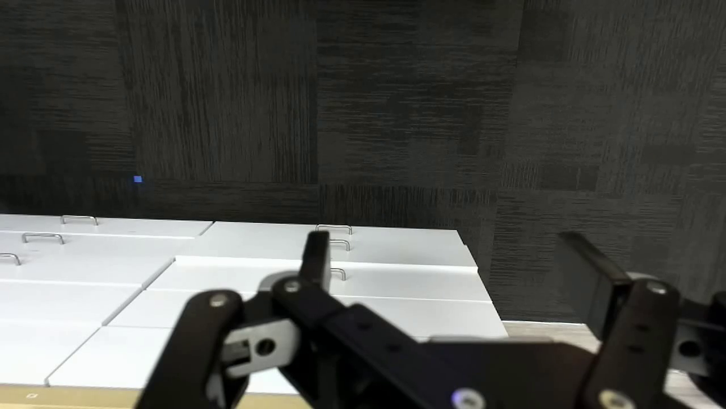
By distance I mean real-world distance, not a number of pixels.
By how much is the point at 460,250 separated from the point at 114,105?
3.879 ft

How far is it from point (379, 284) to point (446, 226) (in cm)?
54.5

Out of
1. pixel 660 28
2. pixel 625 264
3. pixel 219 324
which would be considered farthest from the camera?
pixel 625 264

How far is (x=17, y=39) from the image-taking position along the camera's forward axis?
4.230ft

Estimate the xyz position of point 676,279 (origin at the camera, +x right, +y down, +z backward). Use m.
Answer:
(1.112, 0.265, -1.490)

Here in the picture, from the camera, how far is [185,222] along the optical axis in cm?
132.6

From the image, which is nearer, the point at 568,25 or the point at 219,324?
the point at 219,324

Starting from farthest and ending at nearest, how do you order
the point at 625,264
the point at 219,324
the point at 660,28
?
the point at 625,264 → the point at 660,28 → the point at 219,324

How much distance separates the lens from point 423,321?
0.837 m

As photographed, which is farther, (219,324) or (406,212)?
(406,212)

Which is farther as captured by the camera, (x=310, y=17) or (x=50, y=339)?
(x=310, y=17)

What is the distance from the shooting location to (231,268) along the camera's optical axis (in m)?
1.032

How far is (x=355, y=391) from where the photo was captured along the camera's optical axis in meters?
0.103

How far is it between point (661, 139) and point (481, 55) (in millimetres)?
647

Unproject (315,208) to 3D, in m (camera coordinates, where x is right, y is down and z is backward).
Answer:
(-0.173, 0.009, -1.439)

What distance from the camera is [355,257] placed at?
3.651 ft

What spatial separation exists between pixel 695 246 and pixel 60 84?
7.176 ft

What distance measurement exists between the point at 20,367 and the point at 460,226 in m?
1.195

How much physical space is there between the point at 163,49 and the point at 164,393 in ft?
4.731

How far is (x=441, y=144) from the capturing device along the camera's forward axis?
136.0 cm

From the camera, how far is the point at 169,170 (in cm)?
141.1

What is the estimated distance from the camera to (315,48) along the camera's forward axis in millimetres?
1277

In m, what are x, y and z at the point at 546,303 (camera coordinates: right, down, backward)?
(0.669, 0.362, -1.539)
